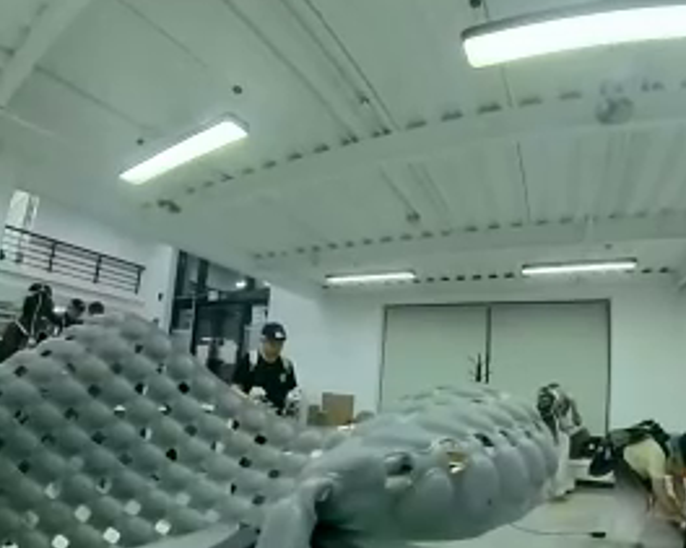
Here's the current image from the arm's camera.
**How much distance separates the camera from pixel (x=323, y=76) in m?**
about 2.15 m

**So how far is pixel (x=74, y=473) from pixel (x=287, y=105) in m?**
about 2.48 m

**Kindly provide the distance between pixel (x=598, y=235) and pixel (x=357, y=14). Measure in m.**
about 2.98 m

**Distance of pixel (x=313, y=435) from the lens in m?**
about 0.35 m

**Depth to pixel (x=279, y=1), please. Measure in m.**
about 1.66 m

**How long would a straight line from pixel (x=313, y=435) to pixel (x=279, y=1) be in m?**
about 1.95 m

